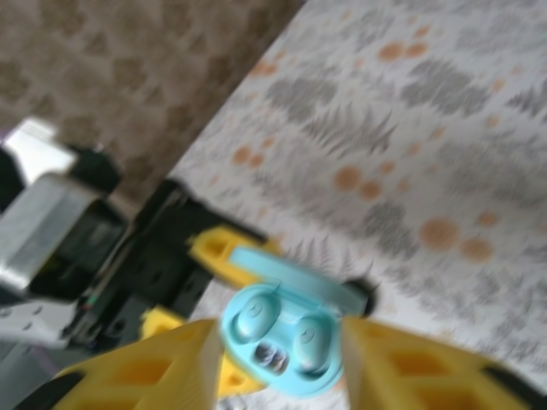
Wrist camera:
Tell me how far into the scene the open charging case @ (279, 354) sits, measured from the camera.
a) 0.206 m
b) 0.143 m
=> b
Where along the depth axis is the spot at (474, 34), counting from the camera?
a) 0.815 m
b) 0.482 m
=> b
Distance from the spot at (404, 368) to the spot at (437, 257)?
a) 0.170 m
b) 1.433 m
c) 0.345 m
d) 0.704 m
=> c
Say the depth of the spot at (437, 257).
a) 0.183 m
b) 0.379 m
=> b
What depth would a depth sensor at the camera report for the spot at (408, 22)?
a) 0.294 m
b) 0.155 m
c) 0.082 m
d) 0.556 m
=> d
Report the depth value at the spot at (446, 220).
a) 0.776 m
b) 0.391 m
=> b
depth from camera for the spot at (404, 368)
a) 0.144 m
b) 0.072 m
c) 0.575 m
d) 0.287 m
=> b
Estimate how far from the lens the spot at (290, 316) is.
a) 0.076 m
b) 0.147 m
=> b
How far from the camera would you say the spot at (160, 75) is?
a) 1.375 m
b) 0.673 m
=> b
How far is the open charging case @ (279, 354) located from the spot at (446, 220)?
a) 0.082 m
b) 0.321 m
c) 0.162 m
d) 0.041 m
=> b
